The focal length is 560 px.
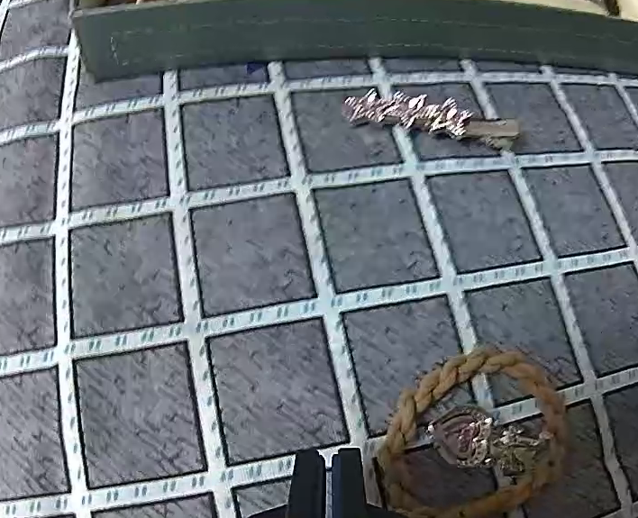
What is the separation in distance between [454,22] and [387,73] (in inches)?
1.28

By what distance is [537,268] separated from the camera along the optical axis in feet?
0.567

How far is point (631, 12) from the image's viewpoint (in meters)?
0.253

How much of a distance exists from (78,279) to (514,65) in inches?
7.37

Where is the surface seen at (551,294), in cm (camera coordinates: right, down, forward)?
(7.5, 1.0, 16.9)

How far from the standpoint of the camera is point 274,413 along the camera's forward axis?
5.68 inches

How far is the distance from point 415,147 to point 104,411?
0.131 meters

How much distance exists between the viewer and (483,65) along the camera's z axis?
213 mm

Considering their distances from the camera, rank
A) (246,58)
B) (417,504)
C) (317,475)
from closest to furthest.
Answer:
(317,475) < (417,504) < (246,58)

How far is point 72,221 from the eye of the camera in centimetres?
16.3

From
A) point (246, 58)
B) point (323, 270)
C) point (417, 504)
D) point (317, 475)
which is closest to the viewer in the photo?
point (317, 475)

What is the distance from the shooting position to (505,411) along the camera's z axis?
0.493ft

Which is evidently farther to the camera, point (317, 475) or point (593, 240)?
point (593, 240)

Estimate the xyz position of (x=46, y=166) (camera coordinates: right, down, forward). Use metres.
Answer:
(-0.092, -0.033, 0.172)

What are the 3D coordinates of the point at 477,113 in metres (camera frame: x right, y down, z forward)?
(0.059, -0.056, 0.200)

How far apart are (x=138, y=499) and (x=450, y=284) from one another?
11.0 centimetres

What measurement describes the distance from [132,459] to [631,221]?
0.619ft

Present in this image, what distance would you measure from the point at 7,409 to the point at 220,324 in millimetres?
68

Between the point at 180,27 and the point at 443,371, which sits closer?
the point at 443,371

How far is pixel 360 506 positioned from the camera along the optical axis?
89mm

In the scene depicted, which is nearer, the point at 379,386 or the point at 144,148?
the point at 379,386

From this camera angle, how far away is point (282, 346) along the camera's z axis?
152 millimetres

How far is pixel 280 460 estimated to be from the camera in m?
0.139
